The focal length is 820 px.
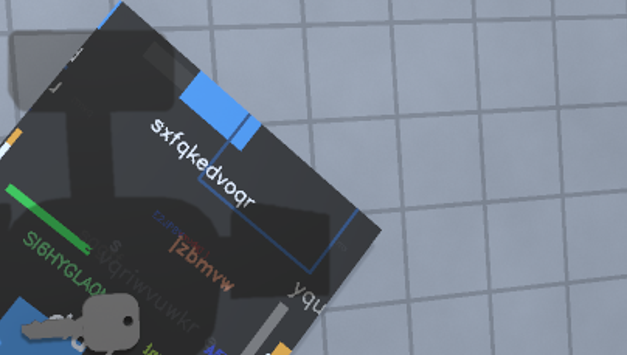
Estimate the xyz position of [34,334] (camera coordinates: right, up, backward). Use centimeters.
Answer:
(-10.1, -5.7, -28.4)

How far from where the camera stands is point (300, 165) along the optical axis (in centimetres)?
33.0

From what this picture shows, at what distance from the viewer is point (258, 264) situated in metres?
0.321

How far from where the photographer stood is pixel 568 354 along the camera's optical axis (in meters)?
0.386

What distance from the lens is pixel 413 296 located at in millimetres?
358

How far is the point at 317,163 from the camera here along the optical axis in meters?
0.343

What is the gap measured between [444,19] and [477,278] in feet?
0.366

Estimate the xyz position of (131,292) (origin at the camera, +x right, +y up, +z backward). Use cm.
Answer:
(-6.8, -4.3, -30.1)

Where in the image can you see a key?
(95,323)

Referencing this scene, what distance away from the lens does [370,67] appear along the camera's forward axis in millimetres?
354

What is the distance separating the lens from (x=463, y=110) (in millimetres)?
370

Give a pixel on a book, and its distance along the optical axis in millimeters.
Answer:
[51, 233], 291 millimeters

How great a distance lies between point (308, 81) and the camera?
343mm
